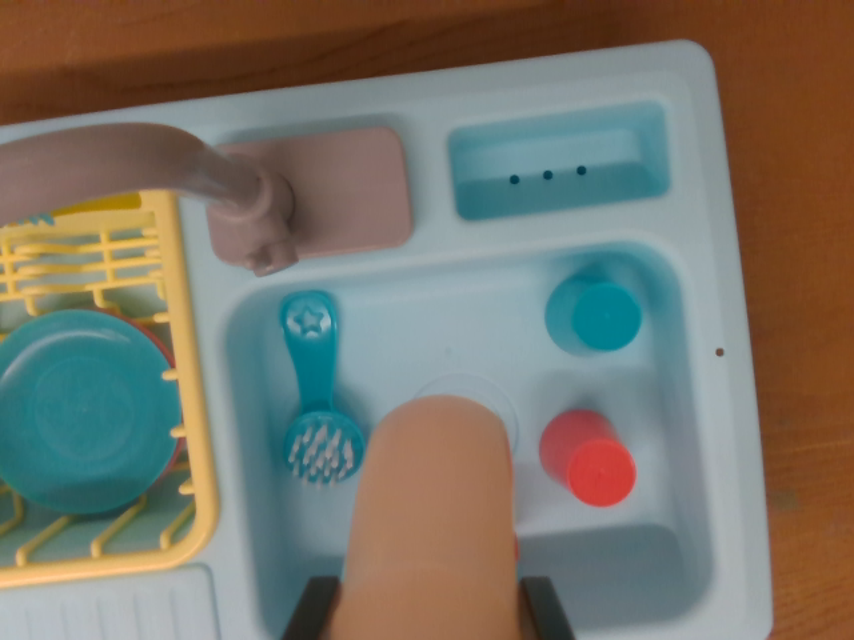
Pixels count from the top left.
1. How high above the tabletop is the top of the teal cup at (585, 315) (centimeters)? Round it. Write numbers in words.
Nine centimetres
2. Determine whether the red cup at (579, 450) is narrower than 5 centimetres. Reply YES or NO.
YES
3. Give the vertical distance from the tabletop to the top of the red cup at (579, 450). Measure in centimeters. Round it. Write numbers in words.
Ten centimetres
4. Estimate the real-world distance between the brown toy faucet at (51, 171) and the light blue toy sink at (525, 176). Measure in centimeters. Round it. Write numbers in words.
Twenty-four centimetres
